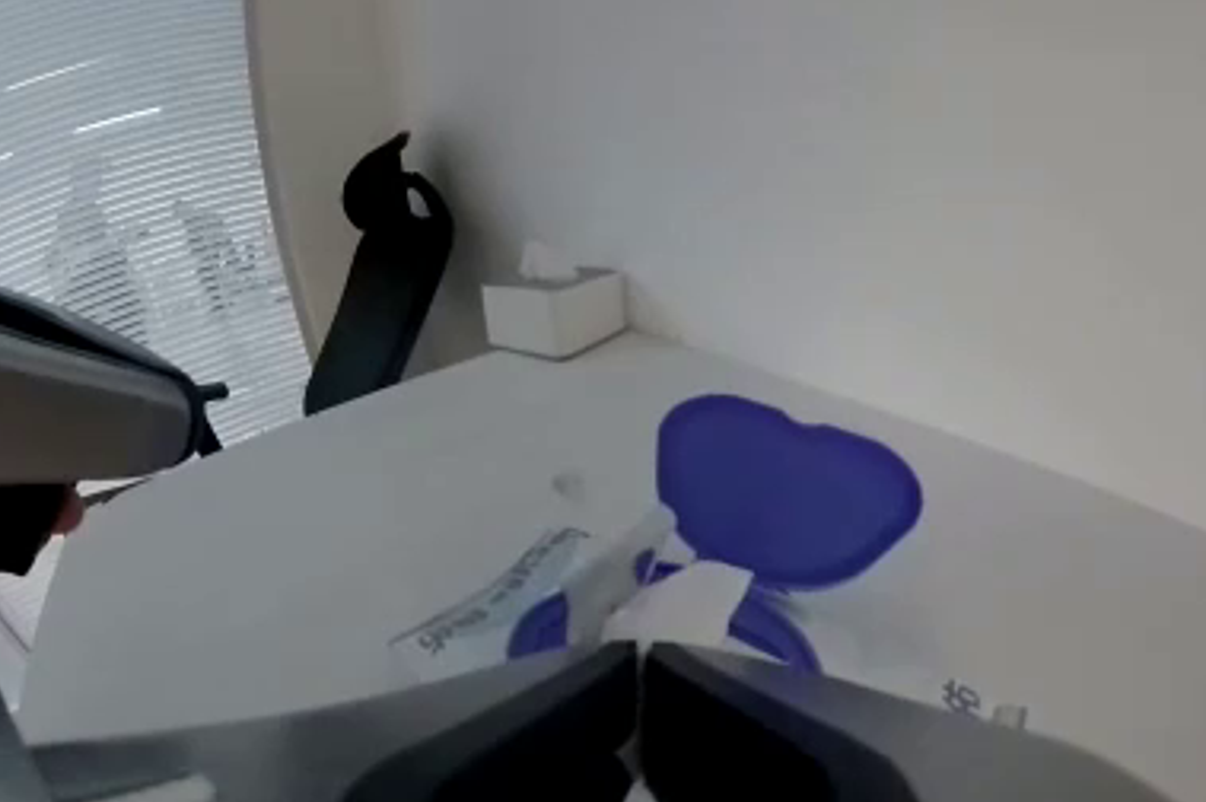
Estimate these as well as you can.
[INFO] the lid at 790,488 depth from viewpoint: 19.0 cm
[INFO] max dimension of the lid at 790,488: 10.4 cm
